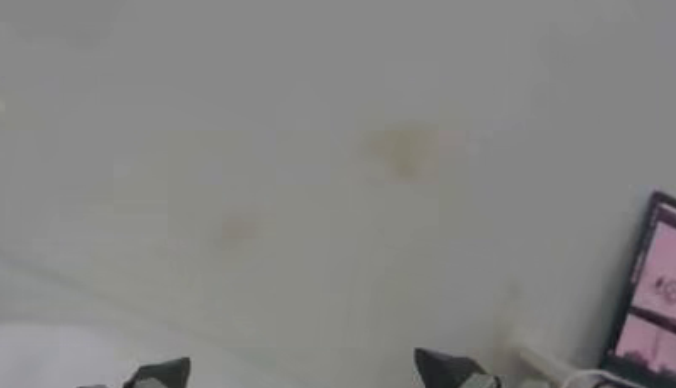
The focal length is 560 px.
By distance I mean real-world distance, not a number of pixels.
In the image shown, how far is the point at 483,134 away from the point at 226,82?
0.332 metres

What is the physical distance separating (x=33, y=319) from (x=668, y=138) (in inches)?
31.77

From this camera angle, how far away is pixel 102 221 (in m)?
0.656

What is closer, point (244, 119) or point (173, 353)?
point (173, 353)

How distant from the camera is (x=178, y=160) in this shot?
2.205ft

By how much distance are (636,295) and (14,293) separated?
755 mm

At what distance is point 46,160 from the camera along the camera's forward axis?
643 mm

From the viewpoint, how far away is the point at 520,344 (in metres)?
0.761

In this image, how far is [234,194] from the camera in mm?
686

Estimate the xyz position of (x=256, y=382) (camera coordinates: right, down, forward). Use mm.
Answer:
(-94, 217, 625)

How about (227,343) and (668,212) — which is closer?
(227,343)

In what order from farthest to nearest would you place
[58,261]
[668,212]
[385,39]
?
1. [668,212]
2. [385,39]
3. [58,261]

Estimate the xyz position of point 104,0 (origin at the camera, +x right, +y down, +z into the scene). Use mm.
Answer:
(-281, -231, 659)

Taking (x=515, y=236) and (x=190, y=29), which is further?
(x=515, y=236)

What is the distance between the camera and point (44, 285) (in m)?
0.606

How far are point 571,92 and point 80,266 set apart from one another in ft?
2.168

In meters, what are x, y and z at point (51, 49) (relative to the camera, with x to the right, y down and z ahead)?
(-0.344, -0.173, 0.650)

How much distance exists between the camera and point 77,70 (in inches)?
25.61

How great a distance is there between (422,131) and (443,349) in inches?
11.27

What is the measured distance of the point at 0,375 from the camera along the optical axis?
36.4cm

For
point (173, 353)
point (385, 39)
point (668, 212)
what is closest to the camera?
point (173, 353)

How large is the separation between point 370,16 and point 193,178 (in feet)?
0.965

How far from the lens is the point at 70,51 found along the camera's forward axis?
0.651m
